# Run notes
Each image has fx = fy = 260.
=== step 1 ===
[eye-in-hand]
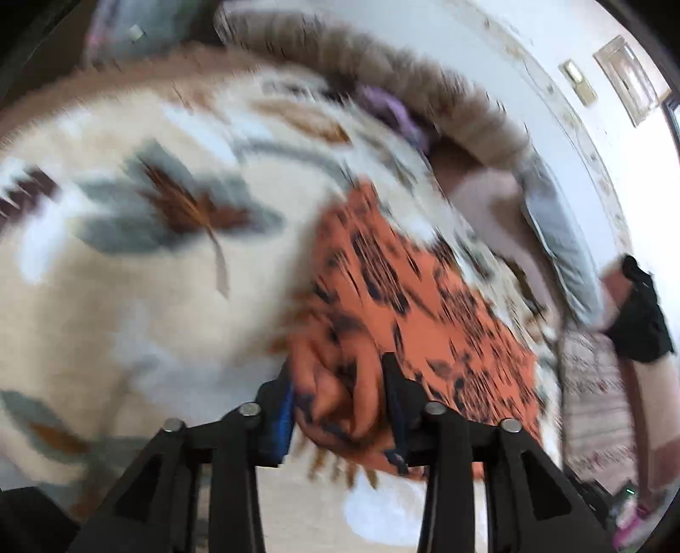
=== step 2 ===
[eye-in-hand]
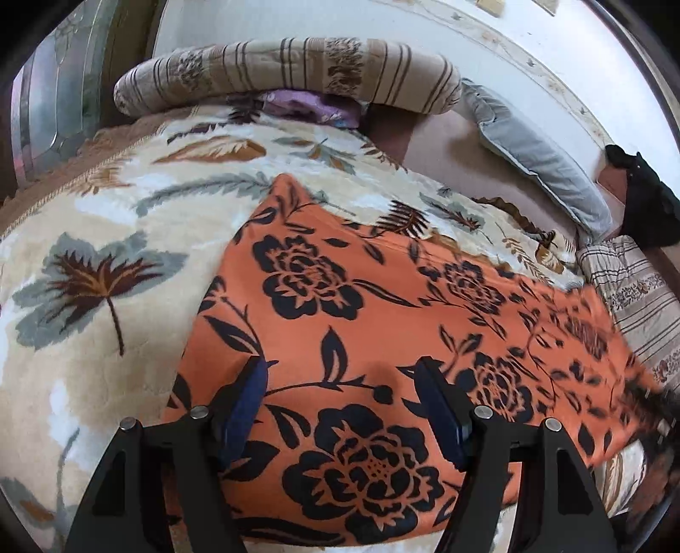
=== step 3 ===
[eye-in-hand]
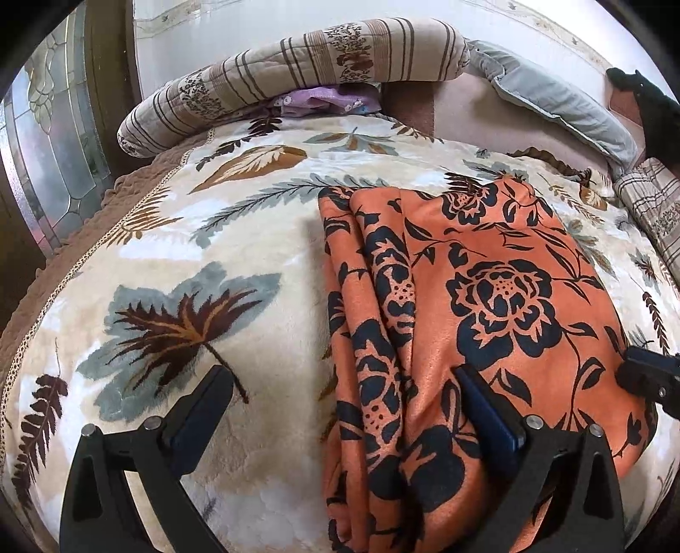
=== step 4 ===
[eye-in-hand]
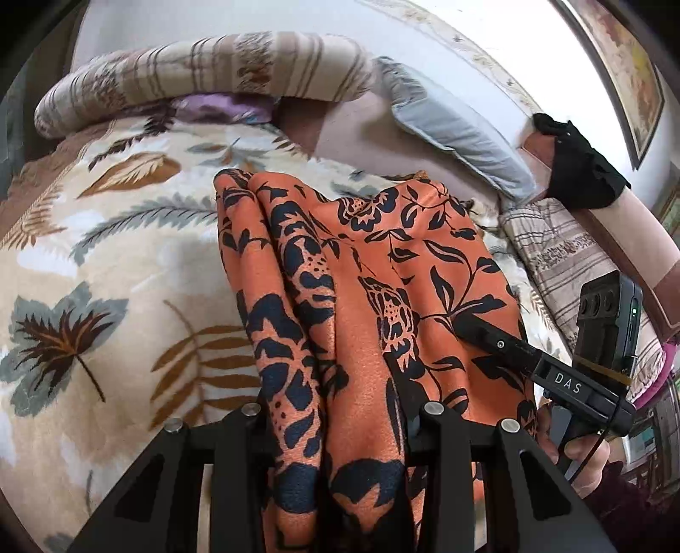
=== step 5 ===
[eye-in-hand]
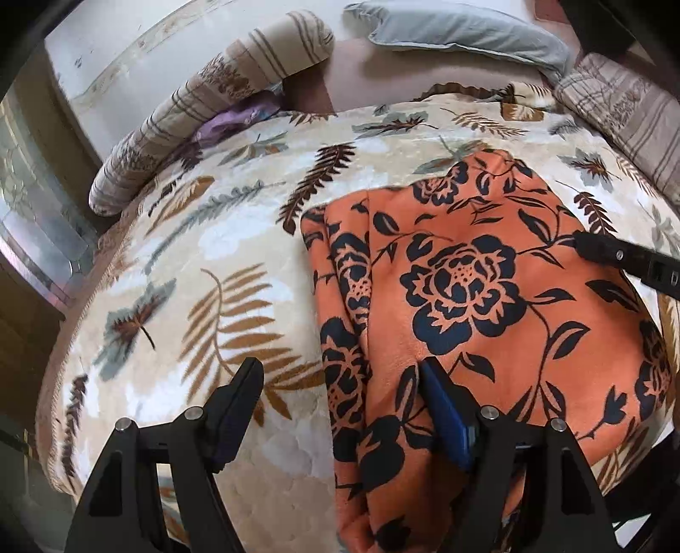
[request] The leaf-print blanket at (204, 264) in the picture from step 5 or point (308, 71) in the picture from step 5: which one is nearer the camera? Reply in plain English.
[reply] Closer: the leaf-print blanket at (204, 264) in the picture from step 5
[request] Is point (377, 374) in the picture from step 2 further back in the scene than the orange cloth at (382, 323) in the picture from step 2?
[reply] No
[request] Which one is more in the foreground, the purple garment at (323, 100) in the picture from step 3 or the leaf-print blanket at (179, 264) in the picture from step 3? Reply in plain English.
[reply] The nearer one is the leaf-print blanket.
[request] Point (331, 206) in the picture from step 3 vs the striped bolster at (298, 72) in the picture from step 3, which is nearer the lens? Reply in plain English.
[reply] Looks like point (331, 206) in the picture from step 3.
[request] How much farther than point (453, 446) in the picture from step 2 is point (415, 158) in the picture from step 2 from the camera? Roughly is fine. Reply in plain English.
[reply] by 0.44 m
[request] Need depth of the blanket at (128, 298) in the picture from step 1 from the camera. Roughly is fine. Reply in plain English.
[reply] Roughly 0.11 m.
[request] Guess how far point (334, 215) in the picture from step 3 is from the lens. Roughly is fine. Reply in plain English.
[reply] It's 0.16 m away.
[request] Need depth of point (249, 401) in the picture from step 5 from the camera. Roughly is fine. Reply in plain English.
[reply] Around 0.09 m.
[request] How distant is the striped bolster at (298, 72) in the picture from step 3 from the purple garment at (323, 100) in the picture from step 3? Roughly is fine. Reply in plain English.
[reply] That's roughly 0.08 m.
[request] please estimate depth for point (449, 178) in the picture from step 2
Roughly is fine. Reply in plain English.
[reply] Estimated at 0.52 m.
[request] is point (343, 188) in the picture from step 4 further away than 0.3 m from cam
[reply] Yes
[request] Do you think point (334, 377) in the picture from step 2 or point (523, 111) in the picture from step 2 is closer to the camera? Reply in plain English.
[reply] Pretty sure it's point (334, 377) in the picture from step 2.
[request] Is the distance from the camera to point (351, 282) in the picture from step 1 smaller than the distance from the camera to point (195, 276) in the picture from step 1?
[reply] No
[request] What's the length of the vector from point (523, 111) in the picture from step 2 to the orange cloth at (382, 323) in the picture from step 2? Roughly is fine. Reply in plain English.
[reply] 0.96 m or so.
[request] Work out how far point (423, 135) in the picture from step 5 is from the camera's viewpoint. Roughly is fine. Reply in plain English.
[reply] That's 0.35 m.
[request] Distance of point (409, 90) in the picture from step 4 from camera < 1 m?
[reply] Yes
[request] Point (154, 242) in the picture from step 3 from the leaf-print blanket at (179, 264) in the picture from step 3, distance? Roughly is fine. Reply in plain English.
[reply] Looks like 0.07 m.
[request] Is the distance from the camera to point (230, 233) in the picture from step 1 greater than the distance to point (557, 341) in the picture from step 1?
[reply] No
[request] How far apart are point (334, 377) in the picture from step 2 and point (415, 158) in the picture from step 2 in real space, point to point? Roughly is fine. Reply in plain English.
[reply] 0.54 m
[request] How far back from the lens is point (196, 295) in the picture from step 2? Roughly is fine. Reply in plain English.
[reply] 0.15 m or so.
